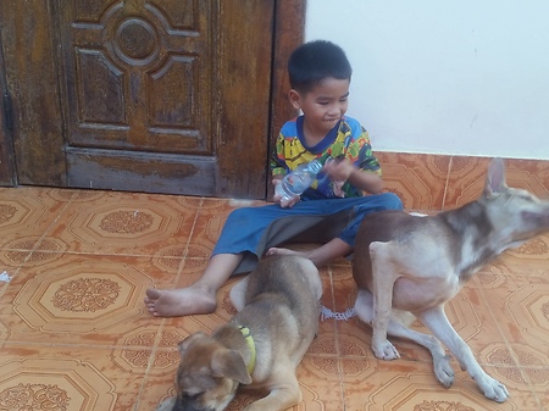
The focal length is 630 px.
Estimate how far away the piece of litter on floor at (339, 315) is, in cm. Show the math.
Opposite edges: (321, 312), (354, 313)
True size ≈ 14.7 cm
Size in pixels = √((354 − 321)² + (313 − 312)²) = 33 px
Distance = focal length × true size ÷ size in pixels = 630 × 14.7 ÷ 33 = 280.6 cm
